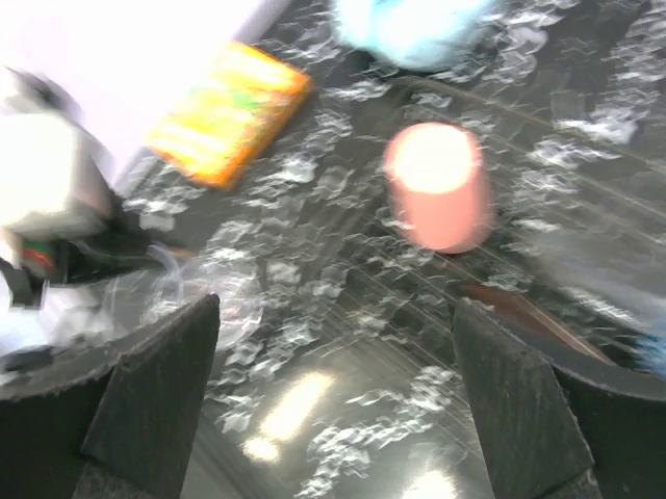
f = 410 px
how wide the orange box is?
About 8 in across.
how far away is the orange box from the camera in this shot
Around 23 in.
